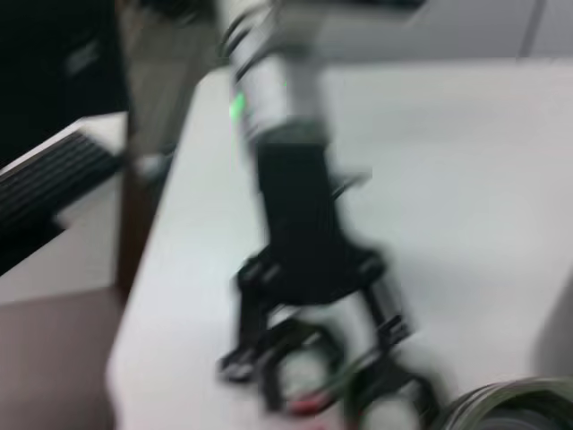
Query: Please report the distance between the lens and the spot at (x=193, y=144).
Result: Approximately 23.3in
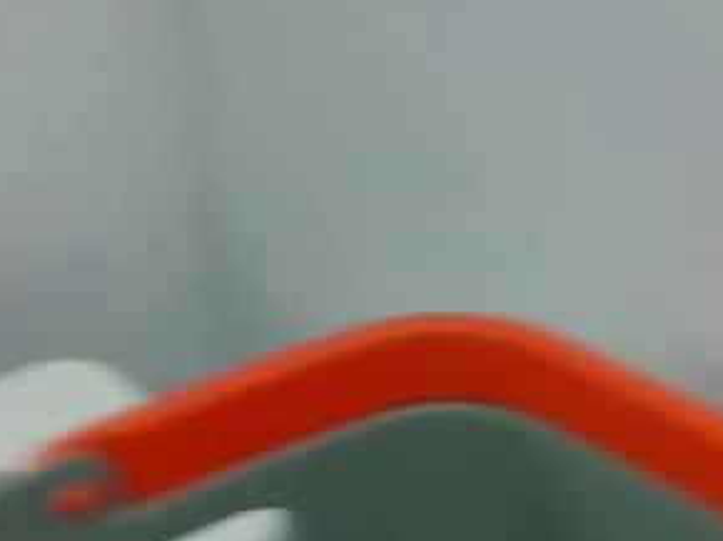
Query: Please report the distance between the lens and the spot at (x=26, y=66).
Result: Approximately 30.2in
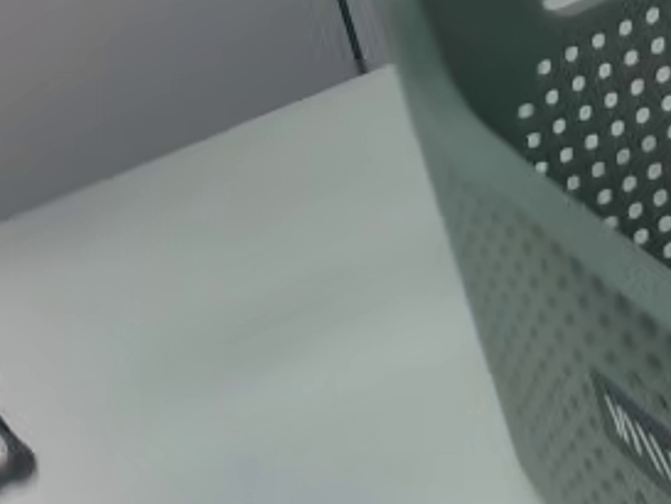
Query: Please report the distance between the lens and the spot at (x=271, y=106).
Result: Approximately 38.8in
